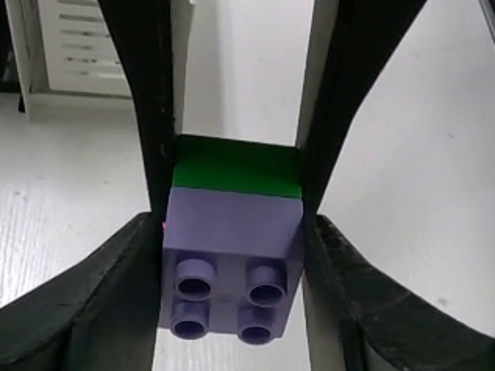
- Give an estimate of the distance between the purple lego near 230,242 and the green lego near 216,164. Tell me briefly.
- Just about 1.0 inches.
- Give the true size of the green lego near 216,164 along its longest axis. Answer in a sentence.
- That's around 1.2 inches.
